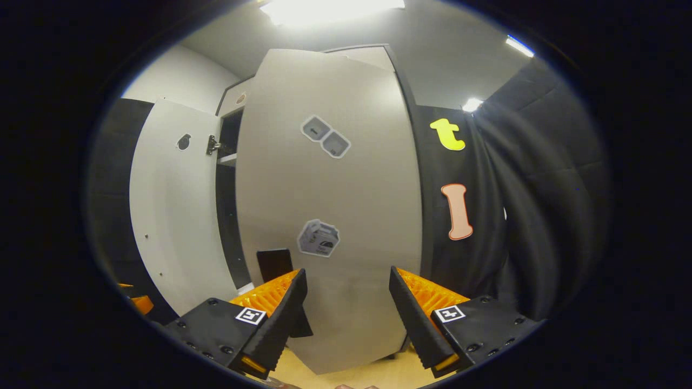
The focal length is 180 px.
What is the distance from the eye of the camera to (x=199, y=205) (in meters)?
0.310

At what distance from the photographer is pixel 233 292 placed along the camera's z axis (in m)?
0.352

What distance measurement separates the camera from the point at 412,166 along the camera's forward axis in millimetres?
248

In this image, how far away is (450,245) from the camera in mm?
705

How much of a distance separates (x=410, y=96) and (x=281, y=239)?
0.358 metres

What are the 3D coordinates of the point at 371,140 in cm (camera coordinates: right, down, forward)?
(3.7, -10.2, 24.9)

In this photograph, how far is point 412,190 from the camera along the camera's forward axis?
24.8 cm

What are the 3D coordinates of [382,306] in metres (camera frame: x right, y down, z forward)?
(0.064, 0.221, 0.249)

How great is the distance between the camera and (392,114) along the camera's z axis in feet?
0.819

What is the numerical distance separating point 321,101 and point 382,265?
1.085ft

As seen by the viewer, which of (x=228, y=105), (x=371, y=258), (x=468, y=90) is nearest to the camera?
(x=371, y=258)

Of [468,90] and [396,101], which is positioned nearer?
[396,101]

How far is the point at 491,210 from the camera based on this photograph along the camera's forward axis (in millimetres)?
701

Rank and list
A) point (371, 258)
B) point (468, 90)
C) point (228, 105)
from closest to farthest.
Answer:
point (371, 258) < point (228, 105) < point (468, 90)

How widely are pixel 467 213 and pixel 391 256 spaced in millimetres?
733

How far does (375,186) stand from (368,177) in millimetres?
18

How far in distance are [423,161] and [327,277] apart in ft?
0.850

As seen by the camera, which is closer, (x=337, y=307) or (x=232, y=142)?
(x=337, y=307)

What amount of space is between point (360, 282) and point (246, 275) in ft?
1.364

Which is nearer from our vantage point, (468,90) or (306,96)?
(306,96)

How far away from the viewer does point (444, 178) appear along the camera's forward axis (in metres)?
0.772

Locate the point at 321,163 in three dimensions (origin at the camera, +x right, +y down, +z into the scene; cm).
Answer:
(-3.9, -6.0, 25.2)

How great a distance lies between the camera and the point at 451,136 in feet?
2.730
